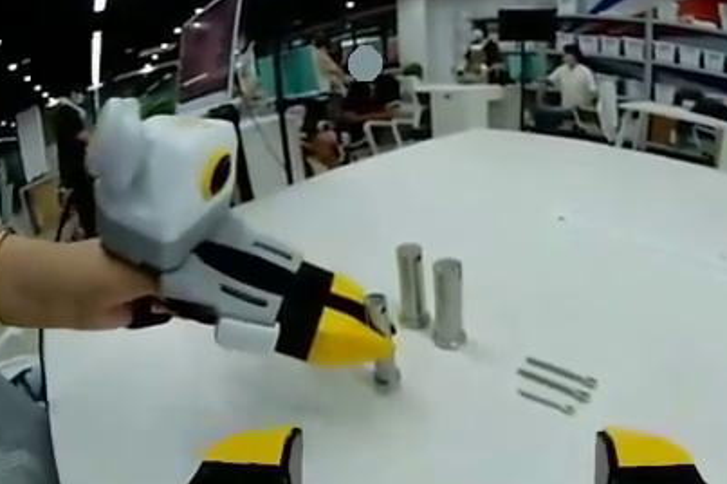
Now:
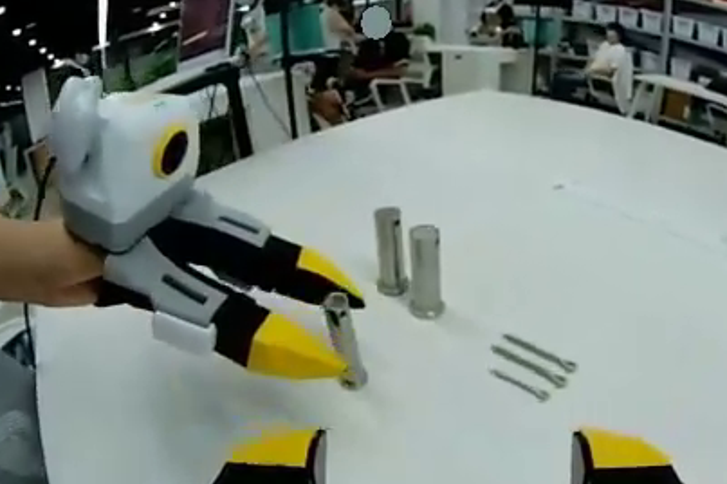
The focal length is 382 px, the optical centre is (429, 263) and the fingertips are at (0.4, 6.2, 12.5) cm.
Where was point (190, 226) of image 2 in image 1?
[227, 249]
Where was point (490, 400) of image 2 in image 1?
[516, 418]
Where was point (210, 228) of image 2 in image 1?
[245, 252]
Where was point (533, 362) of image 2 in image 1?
[555, 381]
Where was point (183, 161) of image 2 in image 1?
[225, 184]
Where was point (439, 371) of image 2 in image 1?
[467, 394]
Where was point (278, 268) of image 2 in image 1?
[315, 290]
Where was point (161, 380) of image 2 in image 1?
[187, 406]
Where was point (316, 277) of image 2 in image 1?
[349, 301]
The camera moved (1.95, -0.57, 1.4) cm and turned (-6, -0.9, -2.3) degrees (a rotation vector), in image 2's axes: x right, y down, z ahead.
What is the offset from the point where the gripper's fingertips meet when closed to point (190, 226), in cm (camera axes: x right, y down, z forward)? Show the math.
Same point in image 1: (227, 249)
Lens distortion: too large to triangulate
Depth by eye ≈ 18.1 cm
Right of the camera ≈ -13.3 cm
Down from the camera ≈ -2.0 cm
Offset = (right, down, depth) - fingertips = (-13.3, -2.0, 18.1) - (0.4, 6.2, 12.5) = (-13.7, -8.2, 5.6) cm
Between the fingers? no
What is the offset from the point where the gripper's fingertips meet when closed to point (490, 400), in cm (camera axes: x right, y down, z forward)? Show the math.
Same point in image 1: (516, 418)
Lens distortion: too large to triangulate
Depth by eye ≈ 20.6 cm
Right of the camera ≈ 3.5 cm
Down from the camera ≈ 7.8 cm
Offset = (right, down, depth) - fingertips = (3.5, 7.8, 20.6) - (0.4, 6.2, 12.5) = (3.1, 1.6, 8.1) cm
Between the fingers? no
